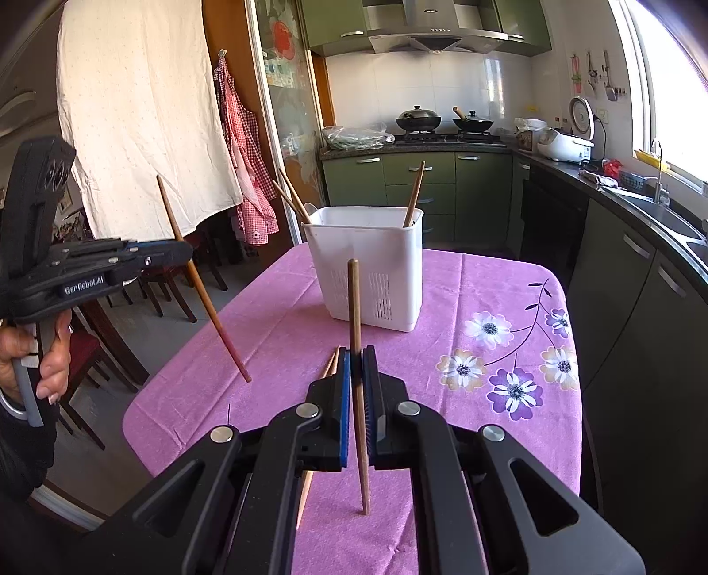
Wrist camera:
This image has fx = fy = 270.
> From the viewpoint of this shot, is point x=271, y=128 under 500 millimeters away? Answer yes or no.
no
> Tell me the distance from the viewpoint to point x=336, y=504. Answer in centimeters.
19.7 centimeters
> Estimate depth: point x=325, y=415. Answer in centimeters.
8.4 centimeters
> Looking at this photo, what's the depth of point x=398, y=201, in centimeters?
175.9 centimeters
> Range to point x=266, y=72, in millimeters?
976 millimeters
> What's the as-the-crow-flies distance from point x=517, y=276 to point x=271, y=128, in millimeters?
1171 millimeters
